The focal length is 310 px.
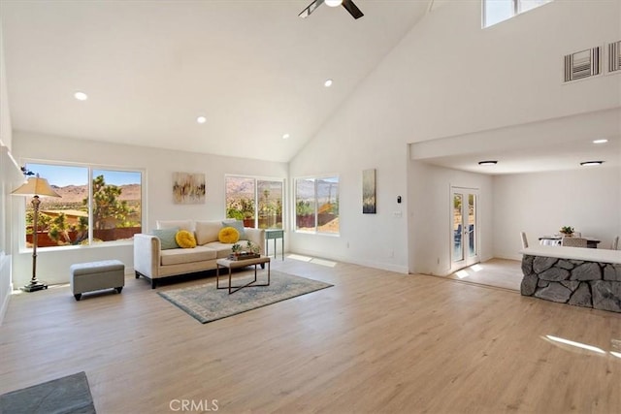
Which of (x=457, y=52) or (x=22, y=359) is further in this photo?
(x=457, y=52)

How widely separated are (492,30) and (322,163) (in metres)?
4.14

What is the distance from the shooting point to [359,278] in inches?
219

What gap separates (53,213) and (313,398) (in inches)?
223

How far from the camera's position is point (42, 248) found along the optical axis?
5.29 m

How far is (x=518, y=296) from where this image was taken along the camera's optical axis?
442 centimetres

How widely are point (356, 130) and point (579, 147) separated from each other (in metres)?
3.76

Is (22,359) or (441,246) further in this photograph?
(441,246)

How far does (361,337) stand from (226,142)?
529 centimetres

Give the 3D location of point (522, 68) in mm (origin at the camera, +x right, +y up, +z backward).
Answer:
(3001, 1964, -4449)

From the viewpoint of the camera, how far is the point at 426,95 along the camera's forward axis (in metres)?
5.55

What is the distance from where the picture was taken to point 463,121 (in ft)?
16.7

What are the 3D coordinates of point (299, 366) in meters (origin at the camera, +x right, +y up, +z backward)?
(-0.09, -1.31, -2.59)

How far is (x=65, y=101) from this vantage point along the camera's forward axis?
4703 mm

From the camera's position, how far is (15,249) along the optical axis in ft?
16.3

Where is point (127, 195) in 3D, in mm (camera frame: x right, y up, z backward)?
(-3584, 228, -6160)

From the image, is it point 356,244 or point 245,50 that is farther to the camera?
point 356,244

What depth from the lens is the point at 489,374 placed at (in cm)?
243

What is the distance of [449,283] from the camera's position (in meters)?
5.19

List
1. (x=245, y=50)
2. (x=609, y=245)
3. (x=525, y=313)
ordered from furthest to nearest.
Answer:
(x=609, y=245), (x=245, y=50), (x=525, y=313)

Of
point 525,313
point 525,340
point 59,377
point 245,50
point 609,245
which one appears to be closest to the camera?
point 59,377

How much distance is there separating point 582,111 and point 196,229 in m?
6.39

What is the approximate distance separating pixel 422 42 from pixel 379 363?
209 inches
